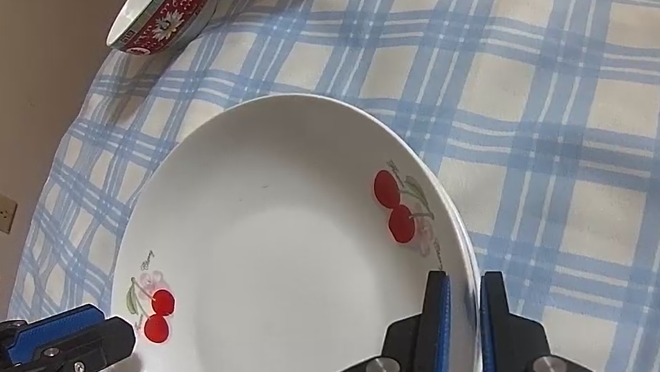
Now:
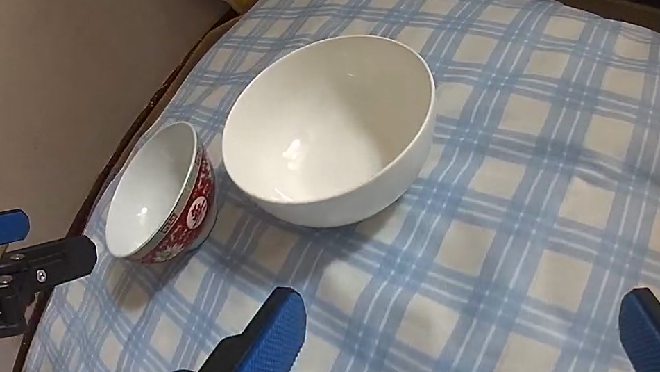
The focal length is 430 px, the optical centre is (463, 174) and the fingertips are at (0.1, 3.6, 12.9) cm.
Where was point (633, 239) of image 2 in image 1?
out of view
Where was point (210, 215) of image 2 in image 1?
out of view
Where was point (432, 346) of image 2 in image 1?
[426, 3]
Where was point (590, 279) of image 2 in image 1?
out of view
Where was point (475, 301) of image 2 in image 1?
out of view
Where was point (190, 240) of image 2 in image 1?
[191, 12]
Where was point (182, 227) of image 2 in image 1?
out of view
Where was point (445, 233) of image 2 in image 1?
out of view
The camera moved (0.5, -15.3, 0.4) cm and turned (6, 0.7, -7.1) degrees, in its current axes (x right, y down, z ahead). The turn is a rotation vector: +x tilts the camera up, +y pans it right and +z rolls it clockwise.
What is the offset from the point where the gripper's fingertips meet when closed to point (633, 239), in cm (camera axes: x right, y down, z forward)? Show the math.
In image 1: out of view, so can't triangulate
Depth ≈ 22.6 cm
Right of the camera ≈ 9.6 cm
Down from the camera ≈ 3.6 cm
From the fingertips = (right, down, depth) - fingertips = (9.6, 3.6, 22.6) - (0.1, 3.6, 12.9) = (9.5, 0.0, 9.7) cm
Would the fingertips close on that exact spot? no
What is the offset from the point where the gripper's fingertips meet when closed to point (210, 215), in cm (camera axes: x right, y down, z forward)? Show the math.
In image 1: out of view, so can't triangulate
Depth ≈ 25.9 cm
Right of the camera ≈ -17.5 cm
Down from the camera ≈ 2.8 cm
From the fingertips = (right, down, depth) - fingertips = (-17.5, 2.8, 25.9) - (0.1, 3.6, 12.9) = (-17.6, -0.8, 13.0) cm
Would the fingertips close on that exact spot? no
